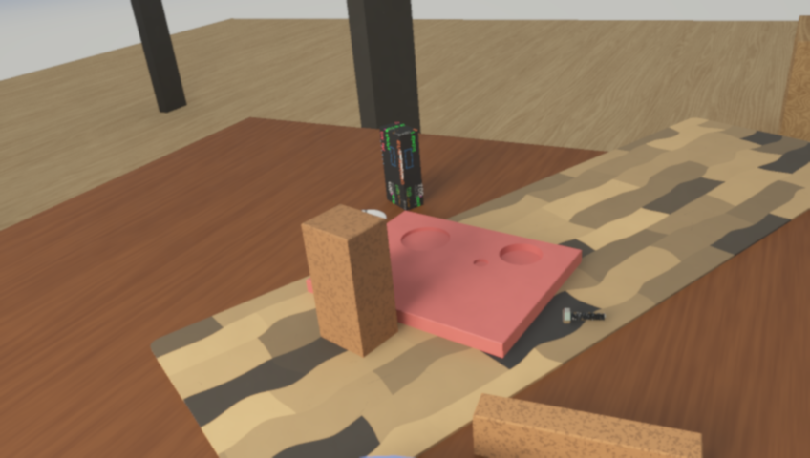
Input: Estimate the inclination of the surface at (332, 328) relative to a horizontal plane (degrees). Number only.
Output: 90
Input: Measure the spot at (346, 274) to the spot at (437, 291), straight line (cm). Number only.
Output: 10
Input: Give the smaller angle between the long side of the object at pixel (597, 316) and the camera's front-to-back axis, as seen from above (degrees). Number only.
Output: 78
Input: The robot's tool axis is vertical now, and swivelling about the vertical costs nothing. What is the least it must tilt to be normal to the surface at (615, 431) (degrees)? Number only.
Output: 0
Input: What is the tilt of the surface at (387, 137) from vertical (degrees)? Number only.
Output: 0
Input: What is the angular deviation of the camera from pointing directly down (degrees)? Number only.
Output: 63
